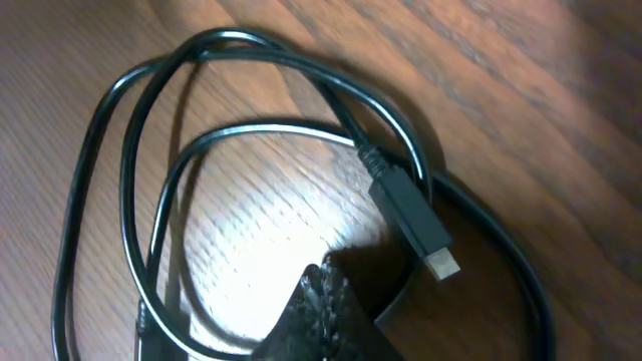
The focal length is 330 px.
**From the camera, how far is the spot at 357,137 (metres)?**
0.091 m.

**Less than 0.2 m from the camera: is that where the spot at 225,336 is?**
Yep.

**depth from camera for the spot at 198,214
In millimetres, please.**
111 mm.

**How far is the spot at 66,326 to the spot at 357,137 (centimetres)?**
13.9 cm.

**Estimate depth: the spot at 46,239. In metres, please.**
0.134 m.

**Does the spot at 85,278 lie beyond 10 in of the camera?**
Nope.

